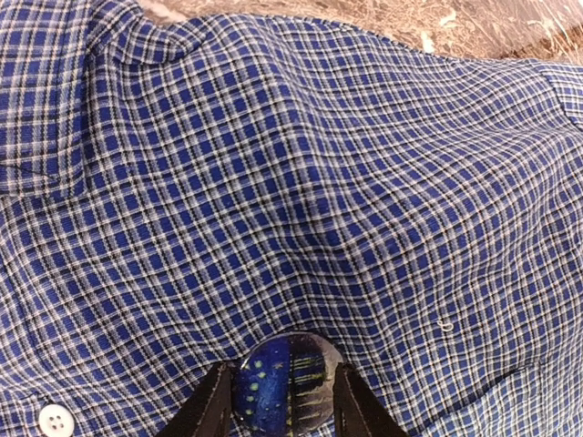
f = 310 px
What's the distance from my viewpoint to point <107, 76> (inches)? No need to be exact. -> 3 in.
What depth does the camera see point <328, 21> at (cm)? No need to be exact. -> 11 cm.
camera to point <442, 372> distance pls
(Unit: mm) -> 99 mm.
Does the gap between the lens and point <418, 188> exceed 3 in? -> Yes.
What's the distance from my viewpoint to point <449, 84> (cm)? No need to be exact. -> 12 cm.
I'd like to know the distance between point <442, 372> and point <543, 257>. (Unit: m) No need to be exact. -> 0.06 m.
